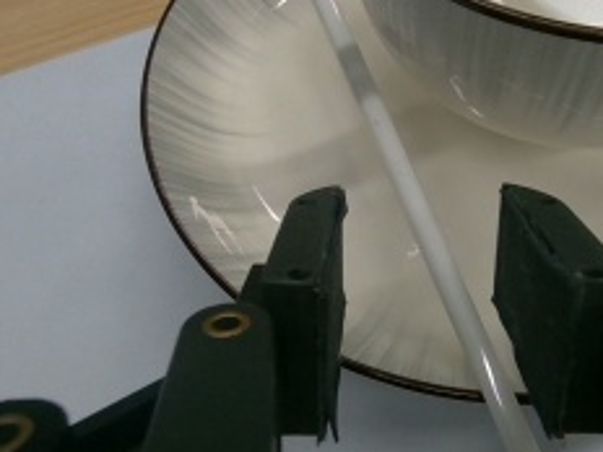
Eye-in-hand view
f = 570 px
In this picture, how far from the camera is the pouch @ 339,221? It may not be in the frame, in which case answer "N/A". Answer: N/A
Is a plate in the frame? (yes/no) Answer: Yes
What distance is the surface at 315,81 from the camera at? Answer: 6.8 inches
